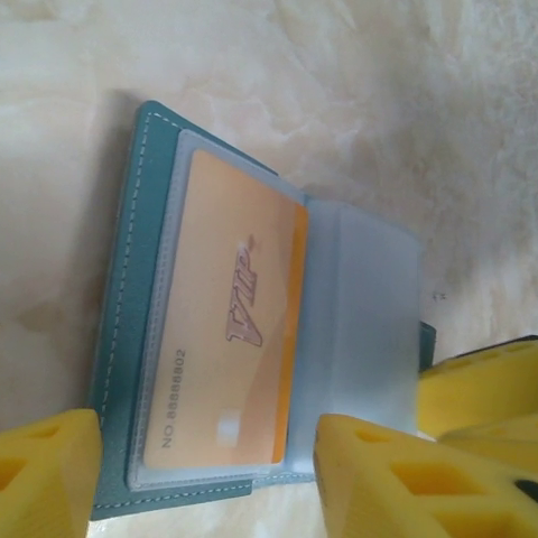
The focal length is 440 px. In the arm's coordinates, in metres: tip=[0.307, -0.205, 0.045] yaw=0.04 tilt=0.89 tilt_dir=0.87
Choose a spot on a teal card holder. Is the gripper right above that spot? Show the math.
Teal card holder: at (120, 336)
Where the gripper would land: (155, 420)
Offset right in the picture ≈ -0.010 m
Offset up in the picture ≈ 0.020 m
Picture right, in the arm's axes = (cos(yaw), sin(yaw)) = (cos(0.04), sin(0.04)) = (0.999, 0.040)
Picture up, in the arm's axes = (-sin(yaw), cos(yaw)) = (-0.040, 0.999)
Move = offset right · picture right + offset up · picture up = -0.010 · (0.999, 0.040) + 0.020 · (-0.040, 0.999) = (-0.011, 0.020) m
Goal = tip + move = (0.307, -0.205) + (-0.011, 0.020) = (0.296, -0.185) m
Length of the move = √((-0.011)² + 0.020²) = 0.023 m
Lined up (within 0.02 m)? 0.023 ≥ 0.02, so no
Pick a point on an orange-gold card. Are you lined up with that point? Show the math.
Orange-gold card: at (228, 336)
Where the gripper would land: (155, 420)
Offset right in the picture ≈ 0.024 m
Offset up in the picture ≈ 0.021 m
Picture right, in the arm's axes = (cos(yaw), sin(yaw)) = (cos(0.04), sin(0.04)) = (0.999, 0.040)
Picture up, in the arm's axes = (-sin(yaw), cos(yaw)) = (-0.040, 0.999)
Move = offset right · picture right + offset up · picture up = 0.024 · (0.999, 0.040) + 0.021 · (-0.040, 0.999) = (0.023, 0.022) m
Goal = tip + move = (0.307, -0.205) + (0.023, 0.022) = (0.330, -0.183) m
Length of the move = √(0.023² + 0.022²) = 0.032 m
Lined up (within 0.02 m)? 0.032 ≥ 0.02, so no
